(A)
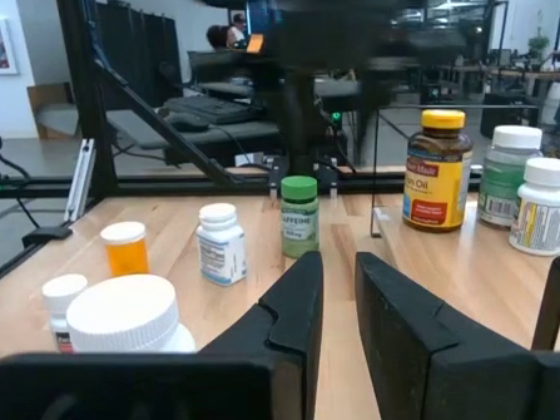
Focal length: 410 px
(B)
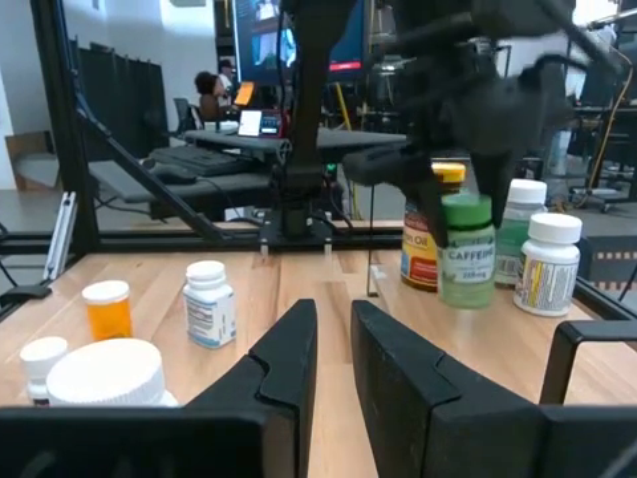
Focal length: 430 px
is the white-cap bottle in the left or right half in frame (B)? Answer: left
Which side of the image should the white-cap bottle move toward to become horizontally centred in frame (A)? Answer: right
